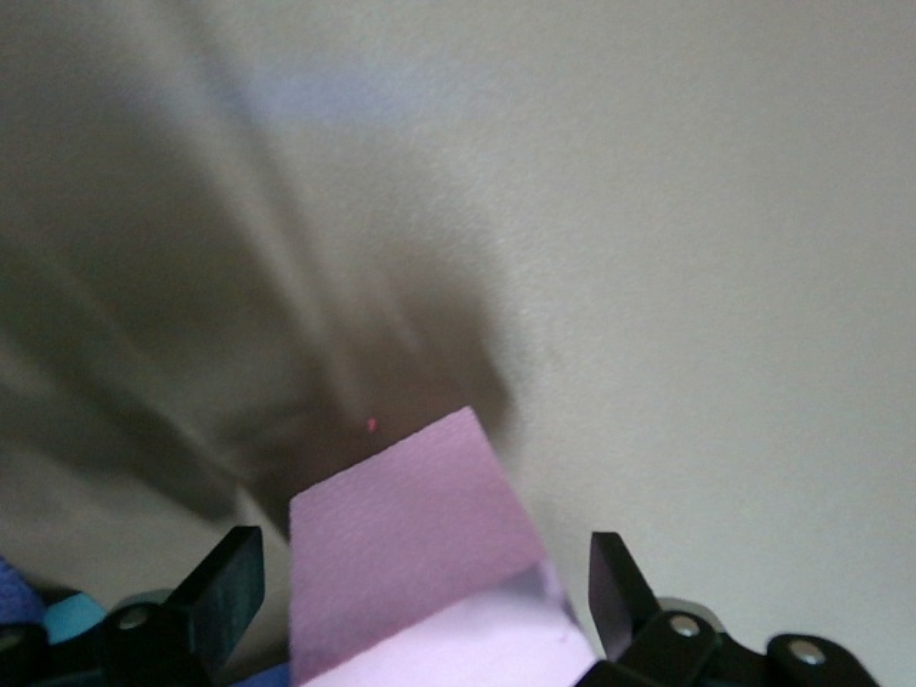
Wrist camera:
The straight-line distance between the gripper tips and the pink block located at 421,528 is 4.3cm.
